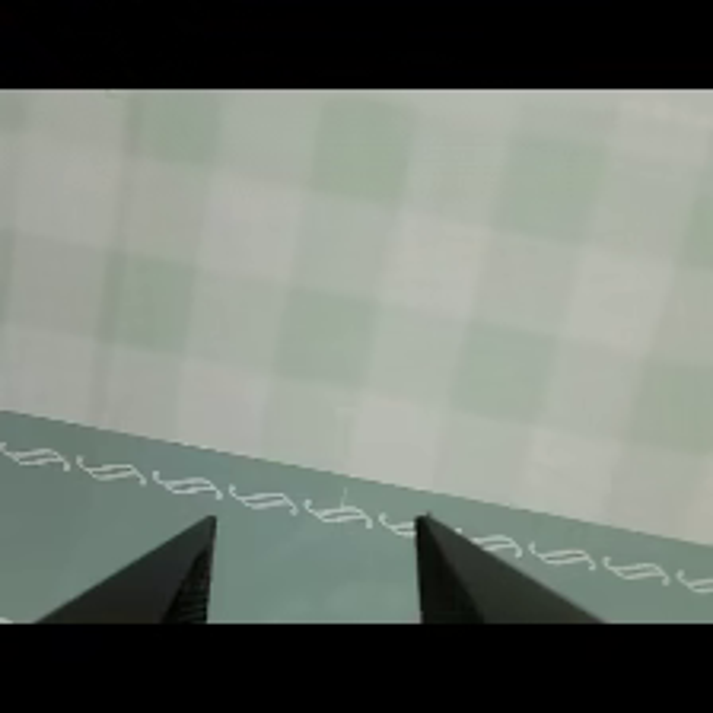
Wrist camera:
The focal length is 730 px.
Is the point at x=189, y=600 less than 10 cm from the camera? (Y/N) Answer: N
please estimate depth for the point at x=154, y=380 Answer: Approx. 0.327 m
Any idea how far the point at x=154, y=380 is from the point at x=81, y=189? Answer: Approx. 0.087 m
